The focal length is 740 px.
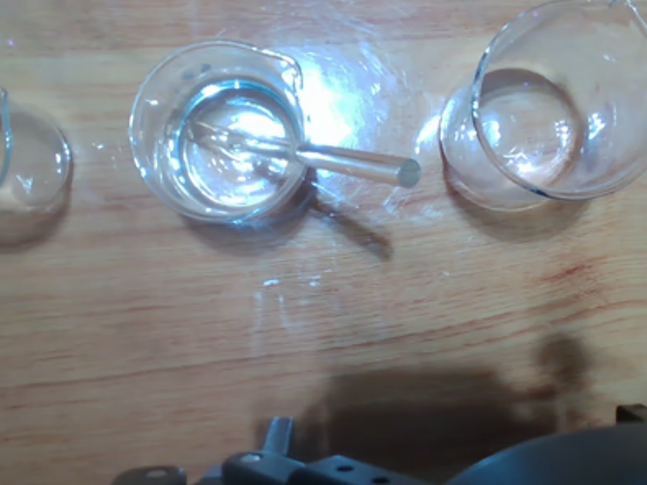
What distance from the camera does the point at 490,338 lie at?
430 millimetres

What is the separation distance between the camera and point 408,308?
43.0 cm

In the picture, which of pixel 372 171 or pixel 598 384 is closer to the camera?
pixel 372 171

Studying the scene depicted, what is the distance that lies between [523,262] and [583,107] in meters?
0.095

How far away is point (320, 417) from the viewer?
0.431 m

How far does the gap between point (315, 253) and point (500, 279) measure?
10.8cm

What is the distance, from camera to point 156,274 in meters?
0.430

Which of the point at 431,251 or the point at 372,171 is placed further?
the point at 431,251

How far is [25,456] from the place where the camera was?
43.2cm

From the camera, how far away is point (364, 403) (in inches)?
16.96

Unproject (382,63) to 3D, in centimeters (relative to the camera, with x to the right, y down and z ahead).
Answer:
(3.4, -10.3, 42.7)

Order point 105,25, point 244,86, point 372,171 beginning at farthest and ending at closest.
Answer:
point 105,25 → point 244,86 → point 372,171

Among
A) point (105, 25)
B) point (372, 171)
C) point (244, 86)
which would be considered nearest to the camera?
point (372, 171)

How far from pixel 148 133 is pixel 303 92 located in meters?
0.099

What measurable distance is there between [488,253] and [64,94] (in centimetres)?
26.1

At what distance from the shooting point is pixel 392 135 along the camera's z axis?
1.404 feet

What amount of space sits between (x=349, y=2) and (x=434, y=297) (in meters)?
0.176

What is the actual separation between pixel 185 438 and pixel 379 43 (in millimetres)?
255

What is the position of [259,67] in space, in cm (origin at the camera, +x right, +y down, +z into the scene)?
(-3.4, -9.3, 39.6)

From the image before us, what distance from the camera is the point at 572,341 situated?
43.0 centimetres

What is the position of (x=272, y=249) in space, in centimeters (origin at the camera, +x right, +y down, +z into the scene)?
(-3.0, 0.4, 42.9)

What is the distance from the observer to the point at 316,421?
43.1cm

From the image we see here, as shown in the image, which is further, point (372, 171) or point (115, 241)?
point (115, 241)
